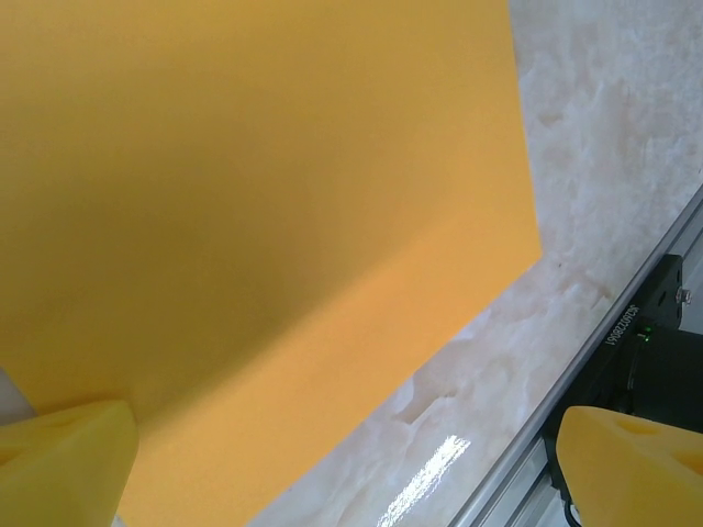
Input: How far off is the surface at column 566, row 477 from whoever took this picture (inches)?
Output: approximately 3.6 in
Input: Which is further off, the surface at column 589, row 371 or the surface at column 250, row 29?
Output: the surface at column 589, row 371
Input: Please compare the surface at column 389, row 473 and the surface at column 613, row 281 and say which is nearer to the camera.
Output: the surface at column 389, row 473
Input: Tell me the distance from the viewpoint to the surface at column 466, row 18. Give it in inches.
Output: approximately 5.8 in
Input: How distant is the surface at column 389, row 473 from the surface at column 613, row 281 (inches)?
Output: approximately 7.9 in
